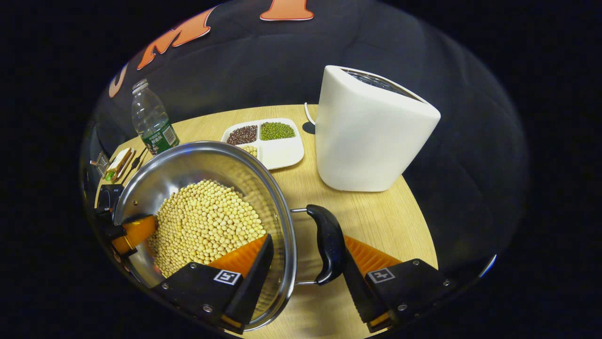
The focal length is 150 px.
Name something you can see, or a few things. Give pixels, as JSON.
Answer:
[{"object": "pot", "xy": [198, 165]}, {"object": "white appliance", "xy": [371, 132]}]

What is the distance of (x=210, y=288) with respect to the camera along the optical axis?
5.0 cm
